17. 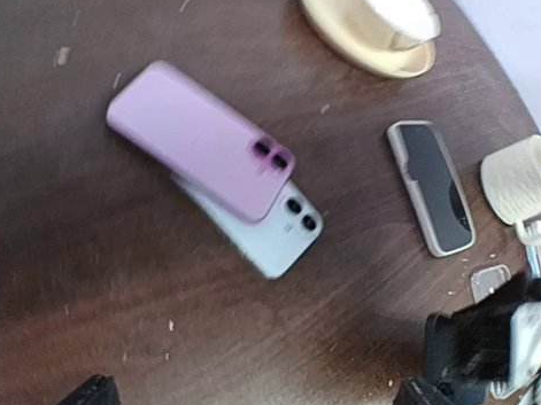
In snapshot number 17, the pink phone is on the left.
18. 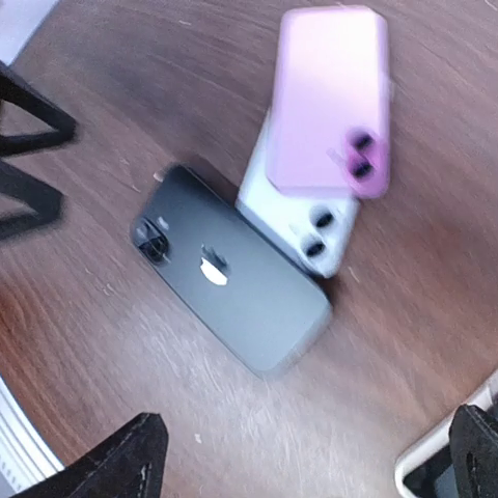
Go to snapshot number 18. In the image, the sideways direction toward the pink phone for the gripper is right.
